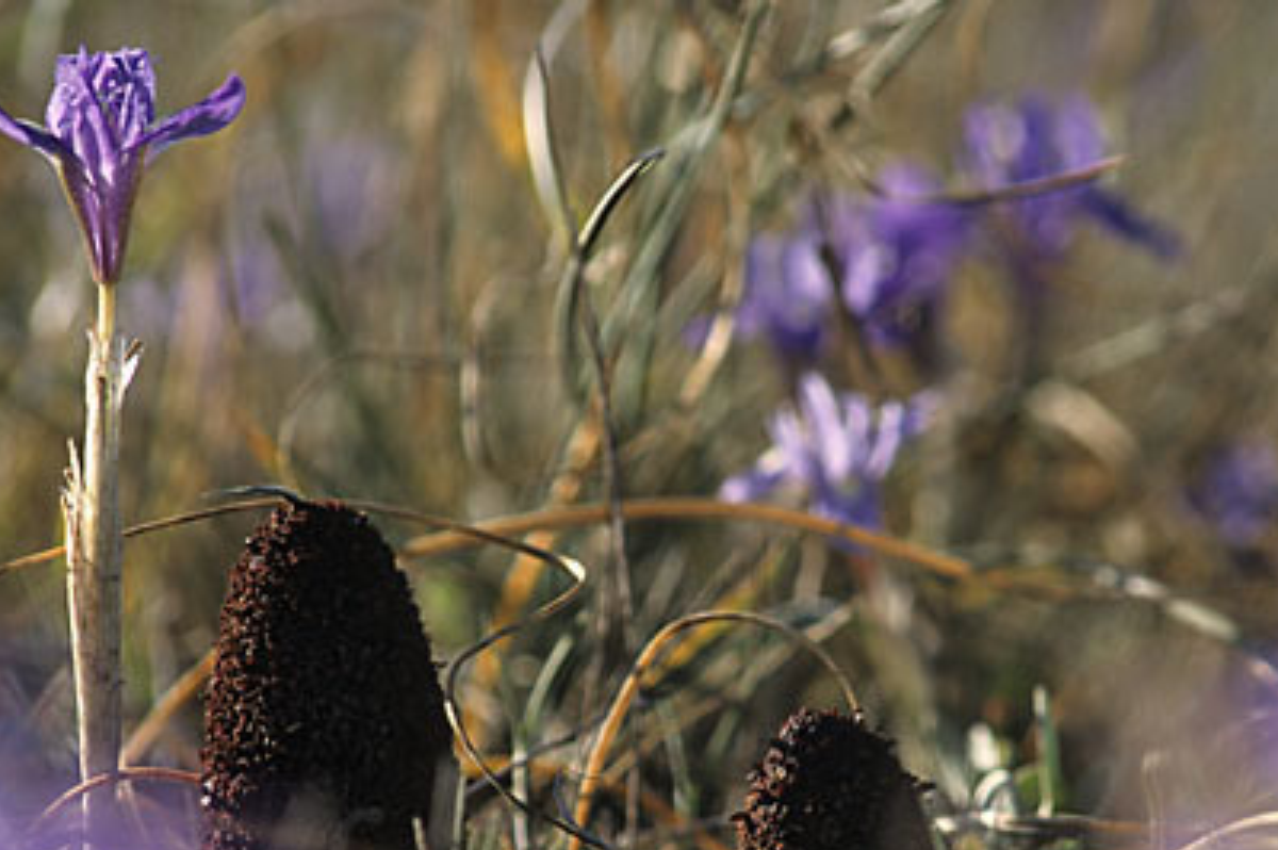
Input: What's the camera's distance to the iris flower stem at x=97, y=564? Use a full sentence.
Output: In camera coordinates, the iris flower stem at x=97, y=564 has a depth of 12.4 in.
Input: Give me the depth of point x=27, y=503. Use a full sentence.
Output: The depth of point x=27, y=503 is 22.0 in.
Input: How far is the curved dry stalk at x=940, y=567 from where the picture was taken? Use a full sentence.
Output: The distance between the lens and the curved dry stalk at x=940, y=567 is 18.3 in.
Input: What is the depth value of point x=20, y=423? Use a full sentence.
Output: The range from the camera to point x=20, y=423 is 22.3 in.
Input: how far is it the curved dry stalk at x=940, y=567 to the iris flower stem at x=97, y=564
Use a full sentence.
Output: distance from the curved dry stalk at x=940, y=567 to the iris flower stem at x=97, y=564 is roughly 7.2 in
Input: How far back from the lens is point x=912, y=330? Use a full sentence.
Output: The depth of point x=912, y=330 is 21.7 in.
